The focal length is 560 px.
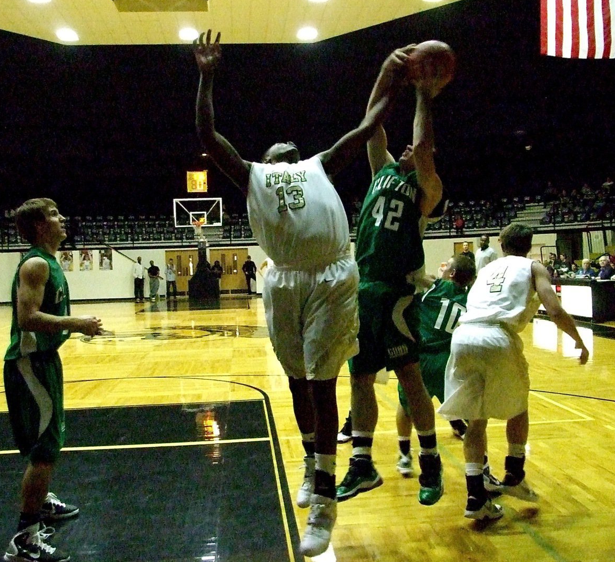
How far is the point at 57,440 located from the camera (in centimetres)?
248

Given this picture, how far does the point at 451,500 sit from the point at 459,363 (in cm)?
72

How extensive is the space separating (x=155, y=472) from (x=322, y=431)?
1.51m

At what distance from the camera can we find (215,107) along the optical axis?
13.2 m

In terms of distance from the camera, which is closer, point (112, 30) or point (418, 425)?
point (418, 425)

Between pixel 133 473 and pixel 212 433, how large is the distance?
0.84 metres

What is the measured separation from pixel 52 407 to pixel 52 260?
65cm

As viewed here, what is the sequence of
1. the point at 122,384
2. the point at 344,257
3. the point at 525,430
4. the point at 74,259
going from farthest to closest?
the point at 74,259 > the point at 122,384 > the point at 525,430 > the point at 344,257

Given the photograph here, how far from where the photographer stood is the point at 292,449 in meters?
3.70

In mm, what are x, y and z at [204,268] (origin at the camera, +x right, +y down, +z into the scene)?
(-3447, -435, 18952)

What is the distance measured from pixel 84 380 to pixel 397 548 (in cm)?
475

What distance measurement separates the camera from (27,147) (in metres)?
16.8

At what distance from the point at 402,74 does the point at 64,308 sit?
184cm

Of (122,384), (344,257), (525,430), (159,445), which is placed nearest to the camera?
(344,257)

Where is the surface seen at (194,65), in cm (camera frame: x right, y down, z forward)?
(-196, -374, 976)

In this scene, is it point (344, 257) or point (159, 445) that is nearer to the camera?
point (344, 257)

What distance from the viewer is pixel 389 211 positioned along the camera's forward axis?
8.59 feet

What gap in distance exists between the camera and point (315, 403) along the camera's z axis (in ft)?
7.44

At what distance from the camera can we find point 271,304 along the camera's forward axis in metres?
2.30

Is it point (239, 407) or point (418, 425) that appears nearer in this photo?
point (418, 425)

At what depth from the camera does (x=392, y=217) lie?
2.60 metres

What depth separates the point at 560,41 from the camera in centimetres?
495

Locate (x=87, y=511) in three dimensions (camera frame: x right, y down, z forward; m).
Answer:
(-1.08, 1.14, 2.78)
